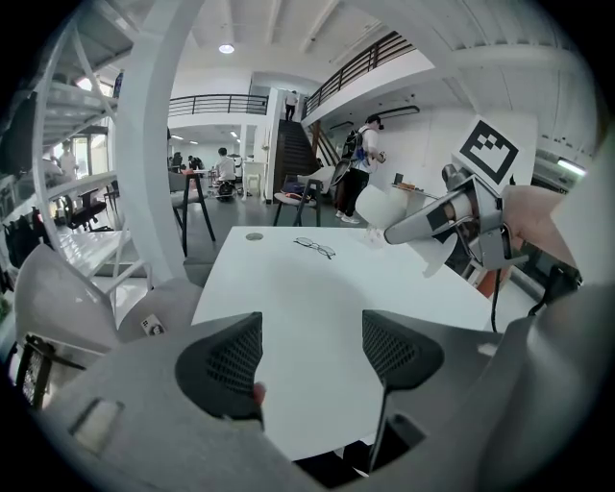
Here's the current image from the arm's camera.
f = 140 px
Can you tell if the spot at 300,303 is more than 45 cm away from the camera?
no
